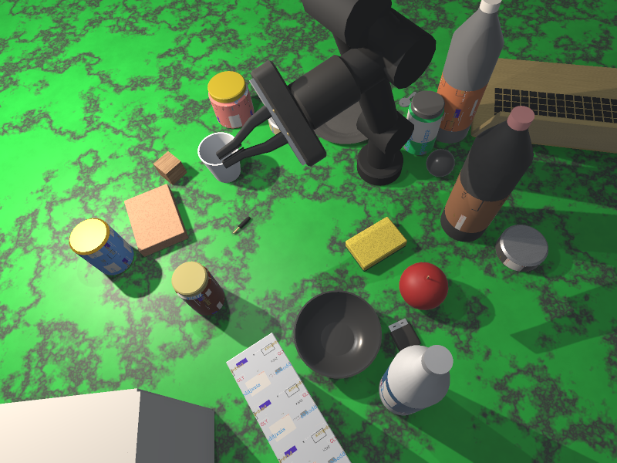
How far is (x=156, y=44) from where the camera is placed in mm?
1143

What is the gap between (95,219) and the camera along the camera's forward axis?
78.0 centimetres

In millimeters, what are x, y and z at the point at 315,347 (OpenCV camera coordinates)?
(12, 205, 752)

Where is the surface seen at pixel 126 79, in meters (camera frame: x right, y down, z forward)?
(-0.467, -0.390, 1.092)

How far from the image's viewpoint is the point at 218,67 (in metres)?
1.09

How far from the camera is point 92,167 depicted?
0.97m

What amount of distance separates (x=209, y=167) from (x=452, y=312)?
0.55 m

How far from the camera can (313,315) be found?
0.77 metres

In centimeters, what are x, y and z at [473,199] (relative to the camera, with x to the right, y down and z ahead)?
(27.3, -5.3, 70.2)

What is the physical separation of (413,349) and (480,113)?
631 mm

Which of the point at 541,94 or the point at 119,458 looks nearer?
the point at 119,458

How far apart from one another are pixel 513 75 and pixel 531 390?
0.70 m

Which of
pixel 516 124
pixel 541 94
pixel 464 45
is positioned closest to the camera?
pixel 516 124

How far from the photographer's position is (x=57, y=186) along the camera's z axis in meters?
0.95

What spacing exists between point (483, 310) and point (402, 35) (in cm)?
49.9

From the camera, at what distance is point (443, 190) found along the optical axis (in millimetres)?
885

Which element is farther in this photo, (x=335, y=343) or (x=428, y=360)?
(x=335, y=343)

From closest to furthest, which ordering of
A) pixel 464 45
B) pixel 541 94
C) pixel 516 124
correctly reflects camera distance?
pixel 516 124
pixel 464 45
pixel 541 94

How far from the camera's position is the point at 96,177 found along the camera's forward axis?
3.147ft

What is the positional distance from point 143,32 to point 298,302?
0.89 meters

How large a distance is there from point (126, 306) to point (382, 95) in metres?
0.60

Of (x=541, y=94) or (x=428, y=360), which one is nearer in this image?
(x=428, y=360)

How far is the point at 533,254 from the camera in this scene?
0.77 m
